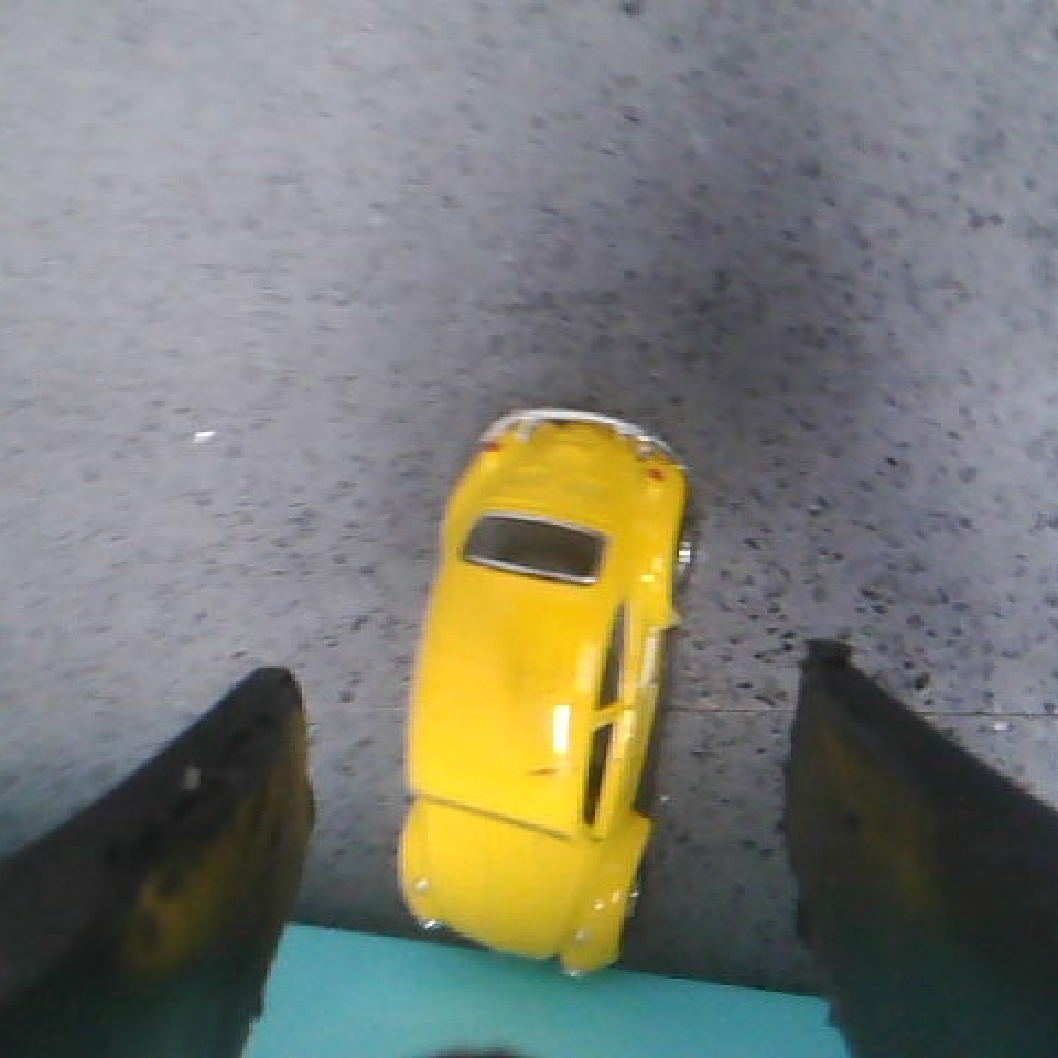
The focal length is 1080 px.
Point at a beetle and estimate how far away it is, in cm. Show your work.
Pixel: (541, 686)
Edges: (504, 950), (581, 413)
Apparent span = sqrt((581 - 504)^2 + (950 - 413)^2) = 542 px
Actual span: about 9.9 cm
Distance from the camera = focal length * actual span / apparent span = 1080 * 9.9 / 542 = 19.7 cm
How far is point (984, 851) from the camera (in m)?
0.079
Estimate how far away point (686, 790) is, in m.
0.217
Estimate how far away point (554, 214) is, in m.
0.216
